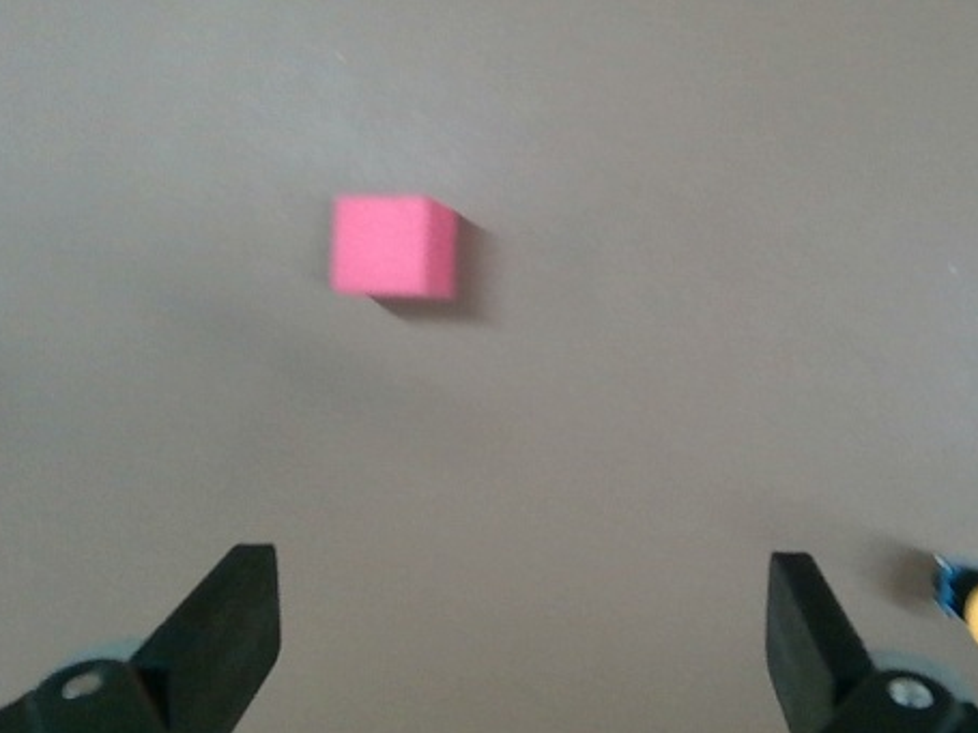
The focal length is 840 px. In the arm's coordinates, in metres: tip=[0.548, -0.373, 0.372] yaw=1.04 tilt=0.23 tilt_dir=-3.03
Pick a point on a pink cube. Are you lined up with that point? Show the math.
Pink cube: pixel (394, 239)
Spot straight below the gripper: (644, 434)
Offset right in the image ≈ -0.143 m
Offset up in the image ≈ 0.123 m
Image right, in the arm's axes = (cos(yaw), sin(yaw)) = (cos(1.04), sin(1.04)) = (0.506, 0.862)
Image up, in the arm's axes = (-sin(yaw), cos(yaw)) = (-0.862, 0.506)
Move = offset right · image right + offset up · image up = -0.143 · (0.506, 0.862) + 0.123 · (-0.862, 0.506) = (-0.178, -0.061) m
Target = tip + move = (0.548, -0.373) + (-0.178, -0.061) = (0.370, -0.434) m
Length of the move = √((-0.178)² + (-0.061)²) = 0.188 m
Lined up (within 0.02 m)? 0.188 ≥ 0.02, so no
